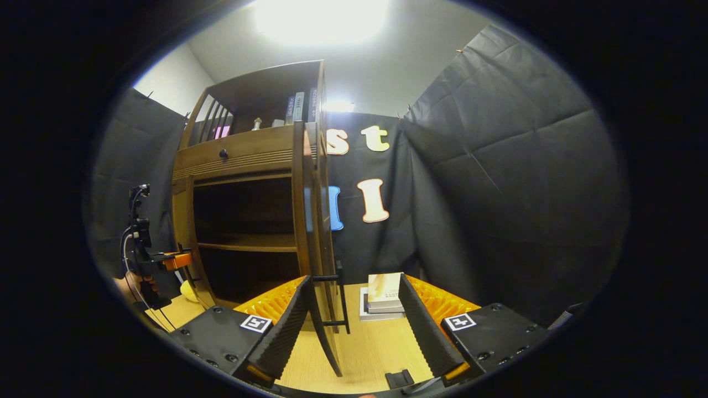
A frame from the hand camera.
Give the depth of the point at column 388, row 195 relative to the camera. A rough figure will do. 45 in.
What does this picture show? A fisheye view from a gripper shows a brown wooden cabinet with an open door on a light wooden surface, with dark sheeting and colourful letters behind it.
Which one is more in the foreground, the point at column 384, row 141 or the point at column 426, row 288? The point at column 426, row 288.
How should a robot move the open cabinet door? Grip its handle and swing it gently.
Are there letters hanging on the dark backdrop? Yes, there are colourful letters on the dark backdrop.
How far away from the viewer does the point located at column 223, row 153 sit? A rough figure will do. 15 in.
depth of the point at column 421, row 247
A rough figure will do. 40 in.
